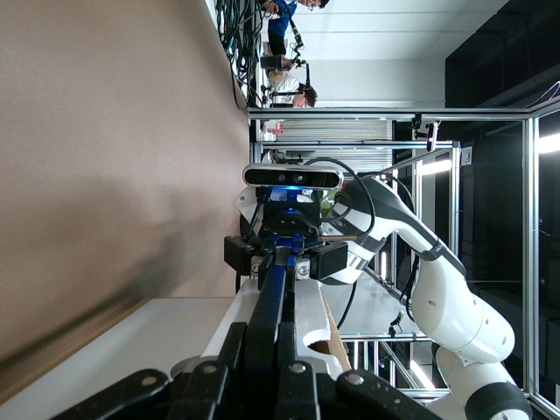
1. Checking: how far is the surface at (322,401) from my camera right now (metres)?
Around 0.107 metres.
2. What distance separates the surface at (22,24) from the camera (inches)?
Estimated at 8.7 inches.
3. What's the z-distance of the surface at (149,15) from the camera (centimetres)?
Looks like 41.9 centimetres.
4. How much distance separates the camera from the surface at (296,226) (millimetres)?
350 millimetres.
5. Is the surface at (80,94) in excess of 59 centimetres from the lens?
no
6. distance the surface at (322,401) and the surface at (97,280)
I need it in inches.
About 10.7 inches.
